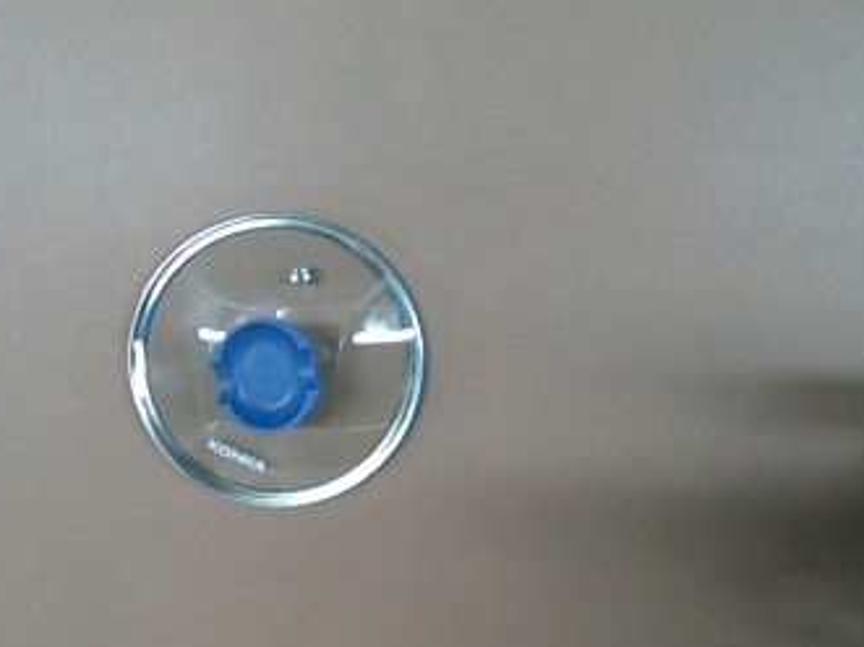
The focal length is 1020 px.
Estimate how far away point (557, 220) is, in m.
0.572
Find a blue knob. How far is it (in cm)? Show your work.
Pixel: (264, 371)
Opposite edges: (266, 319), (266, 434)
Size in pixels = 434 - 319 = 115 px
True size ≈ 6.2 cm
Distance = focal length * true size / size in pixels = 1020 * 6.2 / 115 = 55.0 cm
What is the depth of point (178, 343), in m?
0.601
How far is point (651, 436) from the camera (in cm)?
58.9
